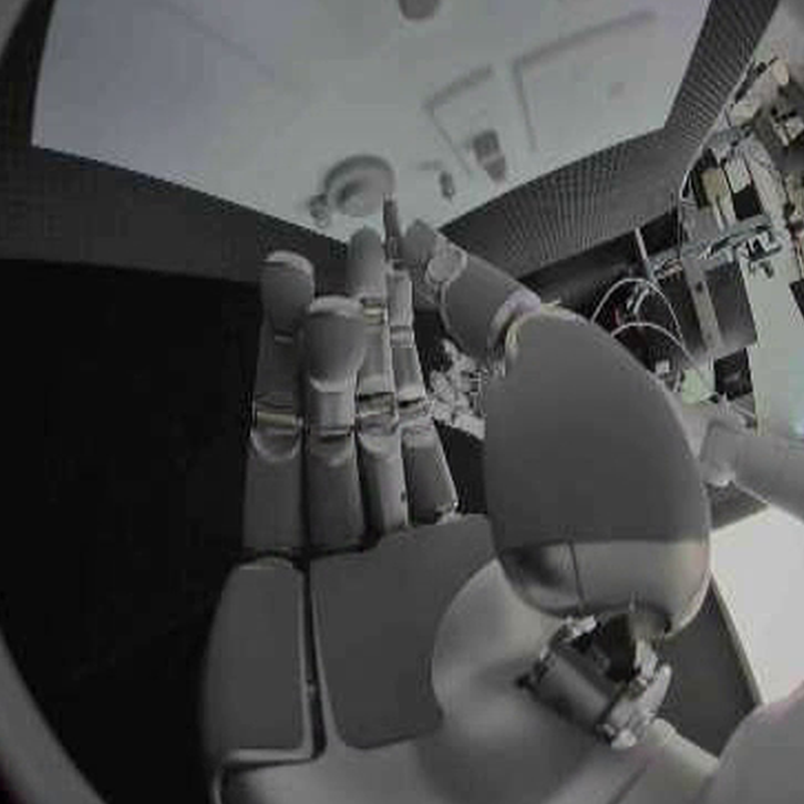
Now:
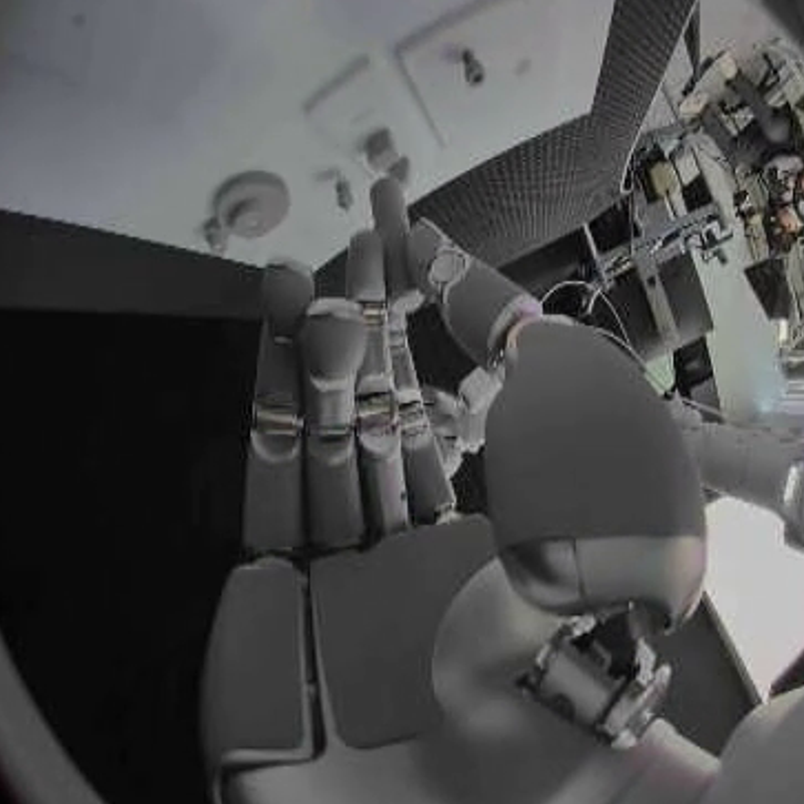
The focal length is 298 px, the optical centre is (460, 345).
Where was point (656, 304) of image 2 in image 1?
[702, 311]
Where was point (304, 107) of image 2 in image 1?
[426, 104]
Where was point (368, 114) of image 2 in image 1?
[481, 116]
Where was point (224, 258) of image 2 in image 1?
[324, 234]
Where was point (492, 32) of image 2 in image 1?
[597, 57]
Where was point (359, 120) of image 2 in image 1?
[472, 121]
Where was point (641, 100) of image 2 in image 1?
[707, 119]
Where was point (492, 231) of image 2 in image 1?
[557, 228]
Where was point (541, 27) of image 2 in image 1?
[636, 57]
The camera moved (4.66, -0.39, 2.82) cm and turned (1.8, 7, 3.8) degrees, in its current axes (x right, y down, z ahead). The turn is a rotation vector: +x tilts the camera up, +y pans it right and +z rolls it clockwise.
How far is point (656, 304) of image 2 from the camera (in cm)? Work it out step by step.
Same point in image 1: (702, 311)
Lens distortion: too large to triangulate
Estimated depth: about 118.9 cm
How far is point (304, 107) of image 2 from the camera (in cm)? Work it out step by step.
Same point in image 1: (426, 104)
Lens distortion: too large to triangulate
Estimated depth: about 15.5 cm
